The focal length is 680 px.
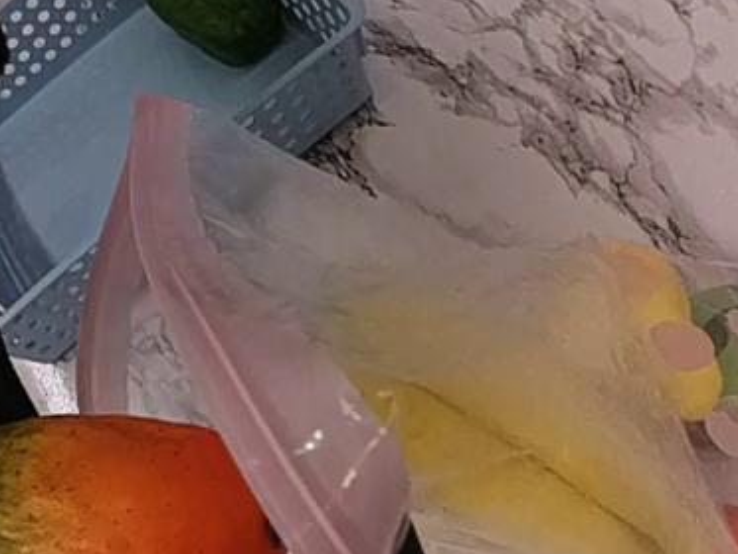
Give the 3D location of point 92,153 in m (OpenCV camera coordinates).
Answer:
(-0.190, -0.082, 0.435)

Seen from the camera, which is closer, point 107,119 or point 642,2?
point 642,2

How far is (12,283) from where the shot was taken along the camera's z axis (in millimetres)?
415

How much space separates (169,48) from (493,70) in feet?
0.746

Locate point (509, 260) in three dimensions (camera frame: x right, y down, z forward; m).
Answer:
(0.077, -0.009, 0.372)

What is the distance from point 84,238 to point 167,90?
0.116 metres

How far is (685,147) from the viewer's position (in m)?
0.377

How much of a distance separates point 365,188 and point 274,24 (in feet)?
0.423

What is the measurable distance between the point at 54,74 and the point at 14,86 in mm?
32

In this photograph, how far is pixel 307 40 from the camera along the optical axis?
16.98 inches

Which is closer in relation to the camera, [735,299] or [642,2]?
[735,299]

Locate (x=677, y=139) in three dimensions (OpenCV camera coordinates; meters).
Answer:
(0.188, -0.079, 0.380)

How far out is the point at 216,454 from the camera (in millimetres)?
120

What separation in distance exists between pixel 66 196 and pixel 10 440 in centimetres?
35.3

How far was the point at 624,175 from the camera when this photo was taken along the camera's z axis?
37.9 centimetres

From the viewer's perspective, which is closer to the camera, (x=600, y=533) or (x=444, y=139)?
(x=600, y=533)

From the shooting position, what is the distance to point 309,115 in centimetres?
37.5

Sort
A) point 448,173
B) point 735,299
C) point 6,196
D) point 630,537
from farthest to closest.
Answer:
1. point 6,196
2. point 448,173
3. point 735,299
4. point 630,537

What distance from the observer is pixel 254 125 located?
1.144 feet

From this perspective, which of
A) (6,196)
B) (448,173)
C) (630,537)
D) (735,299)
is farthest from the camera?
(6,196)

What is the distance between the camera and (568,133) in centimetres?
39.1

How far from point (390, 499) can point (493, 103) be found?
0.352 meters

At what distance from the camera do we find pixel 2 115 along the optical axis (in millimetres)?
453
